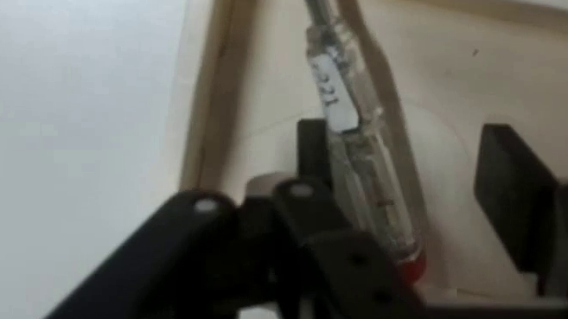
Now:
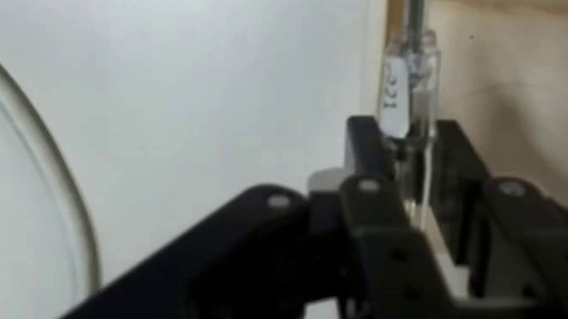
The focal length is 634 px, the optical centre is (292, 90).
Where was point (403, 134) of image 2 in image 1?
moved
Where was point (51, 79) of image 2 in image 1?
out of view
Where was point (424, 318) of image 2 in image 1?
on the gripper
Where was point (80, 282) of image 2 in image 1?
out of view
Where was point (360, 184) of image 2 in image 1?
on the gripper
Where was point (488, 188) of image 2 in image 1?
on the gripper
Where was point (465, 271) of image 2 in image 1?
on the gripper
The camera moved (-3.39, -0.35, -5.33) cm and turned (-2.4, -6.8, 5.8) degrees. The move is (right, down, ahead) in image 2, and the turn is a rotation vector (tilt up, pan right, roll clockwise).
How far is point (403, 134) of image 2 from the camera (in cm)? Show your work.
Match in image 1: it moved, so can't triangulate
Depth by eye ≈ 16.1 cm
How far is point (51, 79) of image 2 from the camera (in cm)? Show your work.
Match in image 1: out of view, so can't triangulate
Depth by eye ≈ 25.3 cm
